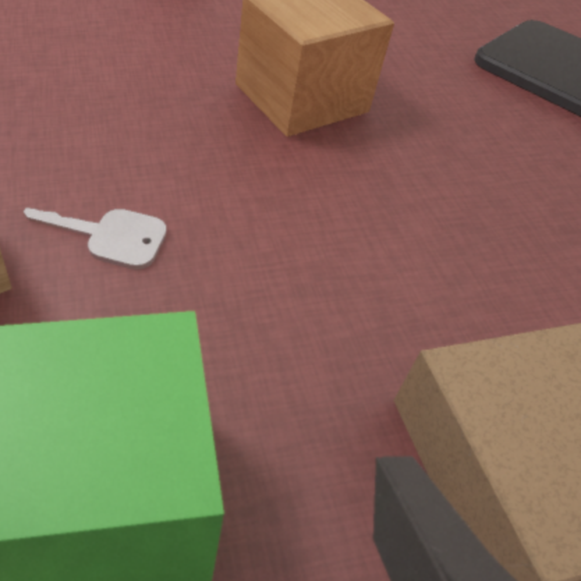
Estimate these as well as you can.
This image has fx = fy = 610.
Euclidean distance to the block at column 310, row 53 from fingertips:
8.4 inches
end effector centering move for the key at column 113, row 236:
left 1.1 inches / up 1.2 inches
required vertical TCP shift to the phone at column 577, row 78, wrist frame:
up 4.0 inches
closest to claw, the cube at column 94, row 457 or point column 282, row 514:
the cube at column 94, row 457
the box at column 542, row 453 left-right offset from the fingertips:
right 3.9 inches
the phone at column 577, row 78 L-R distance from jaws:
right 8.4 inches
